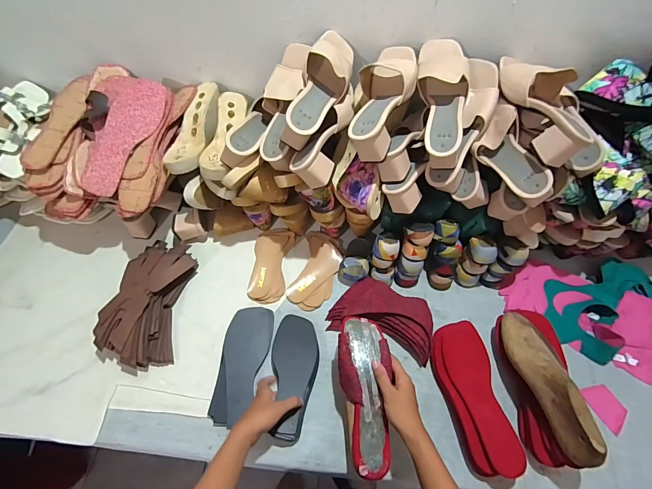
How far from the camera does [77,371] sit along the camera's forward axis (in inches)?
25.18

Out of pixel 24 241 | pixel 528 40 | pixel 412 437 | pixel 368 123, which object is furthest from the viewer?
pixel 24 241

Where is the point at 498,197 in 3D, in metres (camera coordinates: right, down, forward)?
(0.314, -0.086, 0.621)

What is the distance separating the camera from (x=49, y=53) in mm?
843

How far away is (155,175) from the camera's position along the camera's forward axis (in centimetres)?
66.9

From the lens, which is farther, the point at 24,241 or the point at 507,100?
the point at 24,241

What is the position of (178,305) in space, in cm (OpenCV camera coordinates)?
(-31.2, 12.8, 72.1)

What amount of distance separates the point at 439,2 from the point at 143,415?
877 mm

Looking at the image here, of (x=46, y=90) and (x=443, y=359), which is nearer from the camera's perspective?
(x=443, y=359)

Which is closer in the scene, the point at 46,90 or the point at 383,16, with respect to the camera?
the point at 383,16

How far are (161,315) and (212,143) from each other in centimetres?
36.1

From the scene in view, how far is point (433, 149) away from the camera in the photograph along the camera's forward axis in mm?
556

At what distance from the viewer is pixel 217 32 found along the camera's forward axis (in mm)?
655

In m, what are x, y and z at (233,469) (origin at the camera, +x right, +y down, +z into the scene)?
(-0.120, 0.290, 0.439)

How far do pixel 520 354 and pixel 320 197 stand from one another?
446 millimetres

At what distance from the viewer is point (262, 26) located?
2.042ft

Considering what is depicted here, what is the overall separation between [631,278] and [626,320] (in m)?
0.091

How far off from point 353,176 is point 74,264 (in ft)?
2.162

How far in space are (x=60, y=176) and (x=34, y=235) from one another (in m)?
0.241

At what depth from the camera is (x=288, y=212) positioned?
72.5 cm

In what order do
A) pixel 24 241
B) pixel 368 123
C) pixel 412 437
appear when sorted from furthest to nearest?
pixel 24 241, pixel 368 123, pixel 412 437

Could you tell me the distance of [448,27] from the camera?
59.3 centimetres

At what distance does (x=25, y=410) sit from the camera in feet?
1.978
